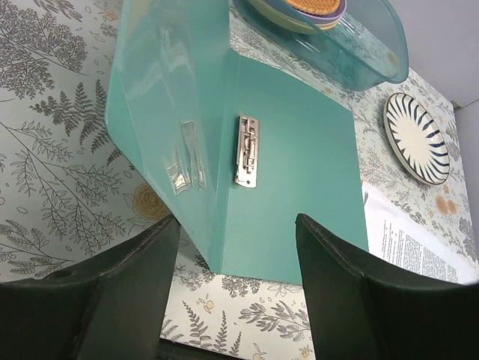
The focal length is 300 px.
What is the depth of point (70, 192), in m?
0.26
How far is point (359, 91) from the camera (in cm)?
53.6
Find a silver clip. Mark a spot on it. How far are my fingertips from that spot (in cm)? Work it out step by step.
Where the fingertips would meet: pixel (236, 221), depth: about 14.9 cm
Silver clip: pixel (248, 134), depth: about 38.1 cm
Ahead = object depth - fingertip depth = 38.1 - 14.9 = 23.2 cm
Right of the fingertips: about 1.3 cm
Down from the fingertips: about -8.2 cm
Total distance = sqrt(ahead^2 + right^2 + down^2) = sqrt(23.2^2 + 1.3^2 + (-8.2)^2) = 24.6 cm
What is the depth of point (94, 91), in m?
0.30
